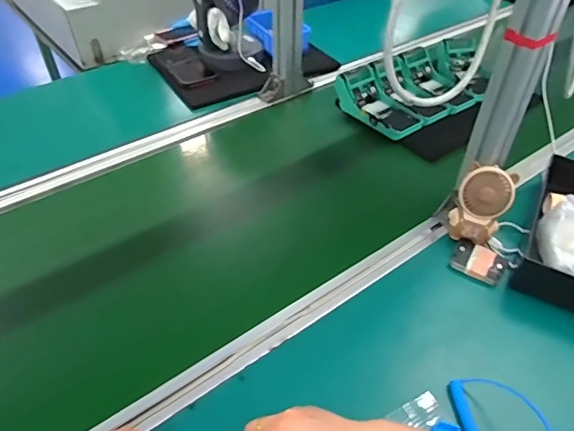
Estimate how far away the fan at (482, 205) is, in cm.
63.7
